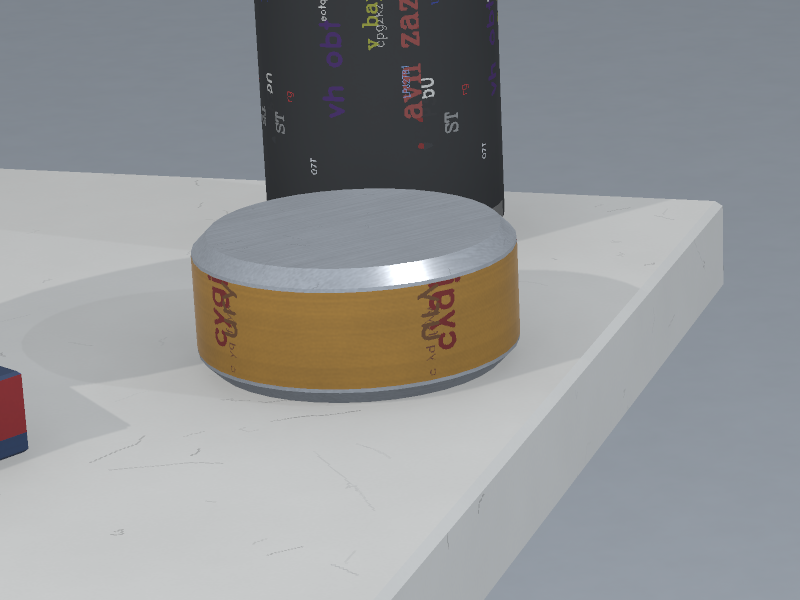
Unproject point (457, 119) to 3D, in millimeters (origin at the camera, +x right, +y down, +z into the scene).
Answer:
(17, -53, 737)

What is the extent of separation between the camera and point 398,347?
0.622 m

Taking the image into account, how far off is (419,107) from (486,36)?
3.2 cm

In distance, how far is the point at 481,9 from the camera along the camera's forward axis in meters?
0.737

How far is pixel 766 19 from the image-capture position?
4.699m

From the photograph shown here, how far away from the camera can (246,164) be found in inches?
150.08

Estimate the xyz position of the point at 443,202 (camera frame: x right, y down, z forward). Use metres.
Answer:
(0.012, -0.026, 0.674)

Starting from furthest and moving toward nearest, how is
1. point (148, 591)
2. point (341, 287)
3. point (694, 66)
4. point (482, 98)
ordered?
1. point (694, 66)
2. point (482, 98)
3. point (341, 287)
4. point (148, 591)

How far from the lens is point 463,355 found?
2.070 feet

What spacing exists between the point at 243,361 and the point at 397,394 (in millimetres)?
40

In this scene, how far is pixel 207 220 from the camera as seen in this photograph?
80.1 centimetres

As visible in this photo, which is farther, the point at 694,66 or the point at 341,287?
the point at 694,66

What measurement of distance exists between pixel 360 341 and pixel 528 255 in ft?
0.452

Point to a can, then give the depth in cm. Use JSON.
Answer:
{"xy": [356, 294], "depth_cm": 61.6}

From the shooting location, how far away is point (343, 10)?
0.720m

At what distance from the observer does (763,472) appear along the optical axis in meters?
2.503

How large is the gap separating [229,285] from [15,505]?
8.8cm

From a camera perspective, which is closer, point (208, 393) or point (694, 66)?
point (208, 393)
